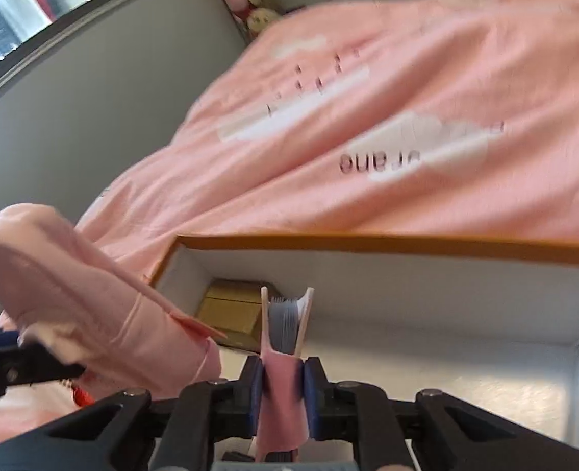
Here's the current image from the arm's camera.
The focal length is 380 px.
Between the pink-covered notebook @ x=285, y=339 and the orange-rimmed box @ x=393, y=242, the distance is 3.8 in.
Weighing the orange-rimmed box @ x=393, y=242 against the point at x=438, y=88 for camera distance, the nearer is the orange-rimmed box @ x=393, y=242.
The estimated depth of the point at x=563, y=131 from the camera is 8.5 in.
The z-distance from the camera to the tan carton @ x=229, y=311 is 11.0 in.
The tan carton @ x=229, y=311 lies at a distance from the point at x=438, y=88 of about 11.0 in.
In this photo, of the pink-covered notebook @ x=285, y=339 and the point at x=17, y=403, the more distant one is the point at x=17, y=403.
